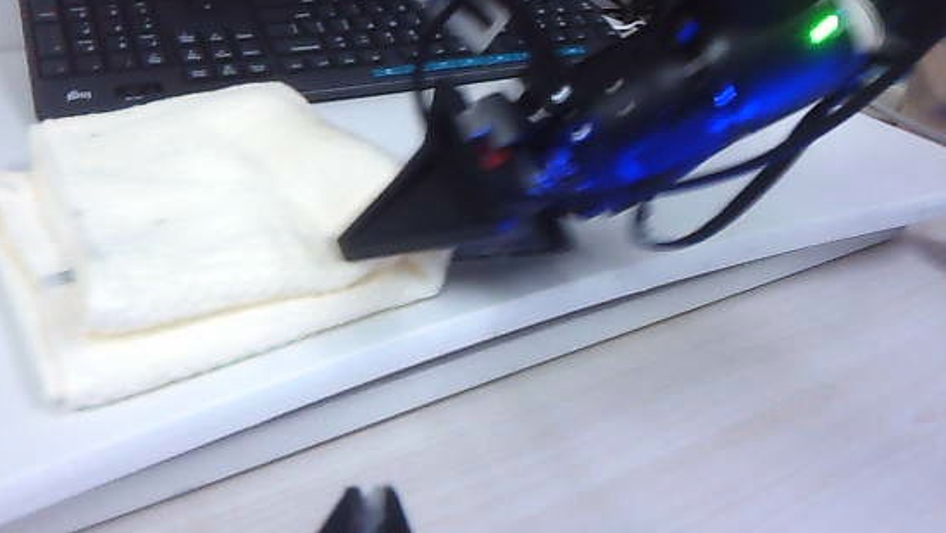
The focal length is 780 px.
<question>how much do we shift the wrist sideways to center the fingers on the cloth seen at x=211, y=226
No need to be exact. Reply in plain English.</question>
<answer>It's 9 cm left.</answer>
<question>How far off is the cloth seen at x=211, y=226 from whoever took this picture? No need to be exact. Reply in plain English.</question>
<answer>Close to 32 cm.</answer>
